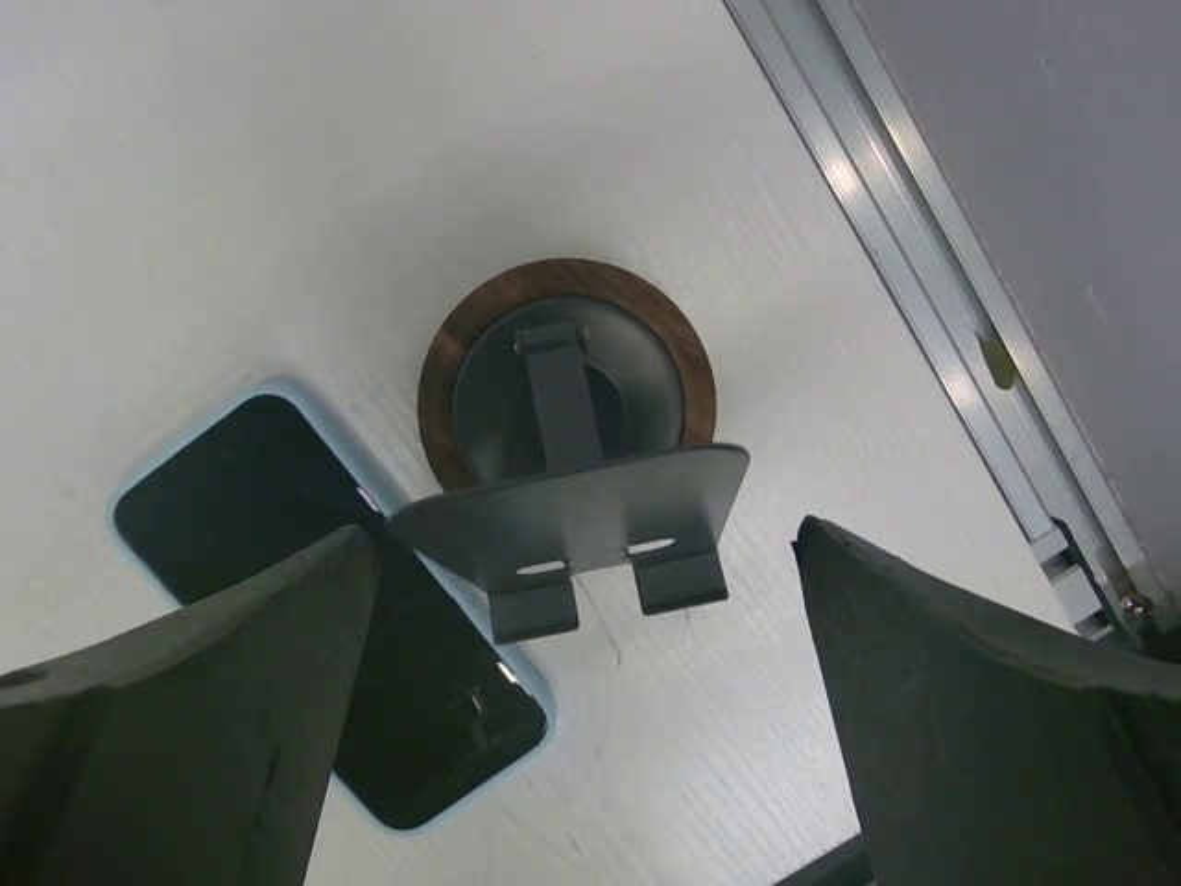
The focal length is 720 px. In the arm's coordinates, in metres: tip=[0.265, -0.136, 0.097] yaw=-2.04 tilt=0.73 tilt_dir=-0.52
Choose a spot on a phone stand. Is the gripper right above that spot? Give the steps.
Phone stand: at (572, 508)
Spot straight below the gripper: (585, 534)
Offset right in the image: about -0.003 m
Offset up in the image: about 0.008 m
Image right, in the arm's axes = (cos(yaw), sin(yaw)) = (cos(-2.04), sin(-2.04)) = (-0.452, -0.892)
Image up, in the arm's axes = (-sin(yaw), cos(yaw)) = (0.892, -0.452)
Move = offset right * image right + offset up * image up = -0.003 * (-0.452, -0.892) + 0.008 * (0.892, -0.452) = (0.008, -0.001) m
New position = tip + move = (0.265, -0.136) + (0.008, -0.001) = (0.273, -0.137) m
Length of the move = sqrt(0.008^2 + (-0.001)^2) = 0.008 m
Lined up (within 0.02 m)? 0.008 < 0.02, so yes
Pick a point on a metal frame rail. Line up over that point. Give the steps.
Metal frame rail: at (942, 314)
Spot straight below the gripper: (585, 534)
Offset right in the image: about 0.122 m
Offset up in the image: about 0.049 m
Image right, in the arm's axes = (cos(yaw), sin(yaw)) = (cos(-2.04), sin(-2.04)) = (-0.452, -0.892)
Image up, in the arm's axes = (-sin(yaw), cos(yaw)) = (0.892, -0.452)
Move = offset right * image right + offset up * image up = 0.122 * (-0.452, -0.892) + 0.049 * (0.892, -0.452) = (-0.011, -0.131) m
New position = tip + move = (0.265, -0.136) + (-0.011, -0.131) = (0.254, -0.267) m
Length of the move = sqrt((-0.011)^2 + (-0.131)^2) = 0.131 m
Lined up before moving (within 0.02 m)? 0.131 >= 0.02, so no
